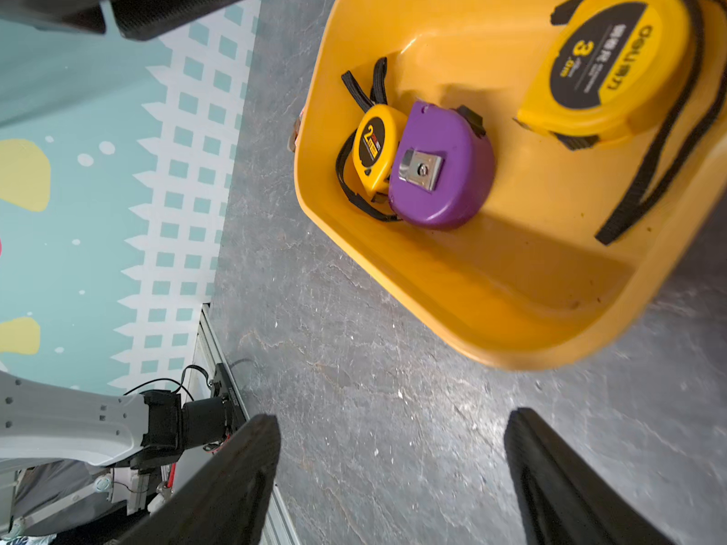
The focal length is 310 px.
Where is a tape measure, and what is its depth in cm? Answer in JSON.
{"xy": [606, 85], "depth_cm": 12.5}
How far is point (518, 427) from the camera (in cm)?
8.1
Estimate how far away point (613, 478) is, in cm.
13.6
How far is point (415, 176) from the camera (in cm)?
20.2
